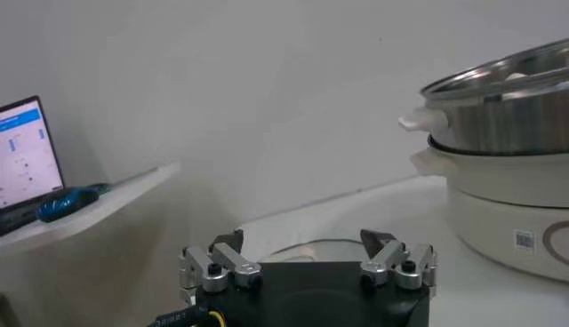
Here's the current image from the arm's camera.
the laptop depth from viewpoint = 712 mm
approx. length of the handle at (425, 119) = 63 mm
